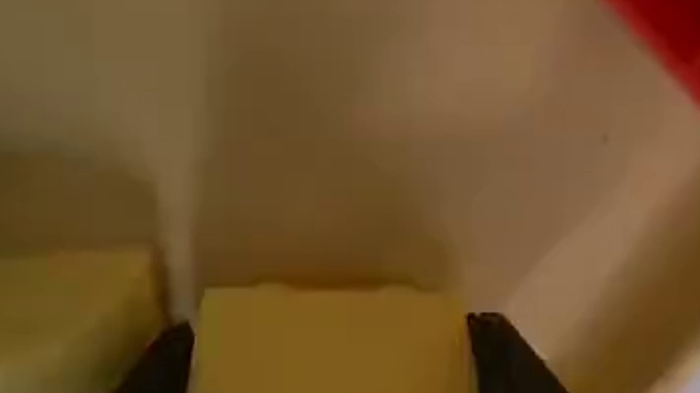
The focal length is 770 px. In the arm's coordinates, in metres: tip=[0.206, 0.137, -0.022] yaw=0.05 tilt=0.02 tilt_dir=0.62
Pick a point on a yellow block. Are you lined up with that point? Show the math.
Yellow block: at (333, 374)
Where the gripper would land: (335, 362)
Offset right in the image ≈ 0.000 m
Offset up in the image ≈ 0.011 m
Image right, in the arm's axes = (cos(yaw), sin(yaw)) = (cos(0.05), sin(0.05)) = (0.999, 0.050)
Image up, in the arm's axes = (-sin(yaw), cos(yaw)) = (-0.050, 0.999)
Move = offset right * image right + offset up * image up = 0.000 * (0.999, 0.050) + 0.011 * (-0.050, 0.999) = (-0.001, 0.011) m
Goal = tip + move = (0.206, 0.137) + (-0.001, 0.011) = (0.205, 0.148) m
Length of the move = sqrt((-0.001)^2 + 0.011^2) = 0.011 m
Lined up (within 0.02 m)? 0.011 < 0.02, so yes
